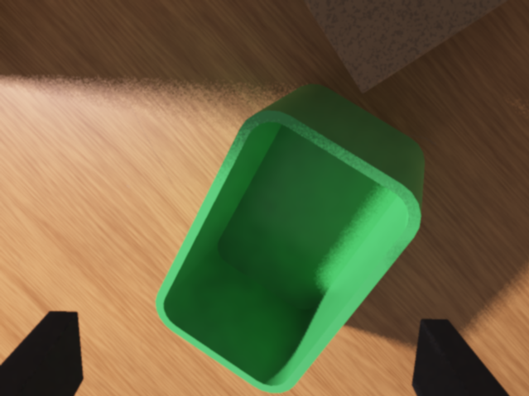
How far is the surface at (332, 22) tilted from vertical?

90°

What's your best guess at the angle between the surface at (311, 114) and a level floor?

90°

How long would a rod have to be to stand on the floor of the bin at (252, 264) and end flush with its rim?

6cm

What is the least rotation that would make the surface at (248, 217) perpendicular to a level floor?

90°

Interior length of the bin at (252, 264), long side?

11cm

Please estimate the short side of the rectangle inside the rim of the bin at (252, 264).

6cm

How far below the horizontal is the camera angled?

62°

